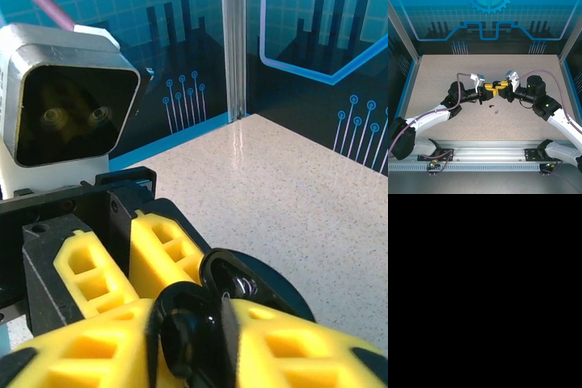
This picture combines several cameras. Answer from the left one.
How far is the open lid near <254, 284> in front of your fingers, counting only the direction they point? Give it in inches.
0.4 in.

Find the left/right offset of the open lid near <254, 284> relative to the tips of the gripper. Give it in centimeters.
Right 2.0 cm.

